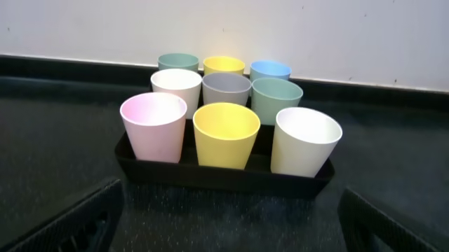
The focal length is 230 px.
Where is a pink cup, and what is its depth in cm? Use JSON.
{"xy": [152, 126], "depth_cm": 24.0}
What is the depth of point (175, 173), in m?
0.269
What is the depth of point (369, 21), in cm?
41.6
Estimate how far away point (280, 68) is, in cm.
42.1
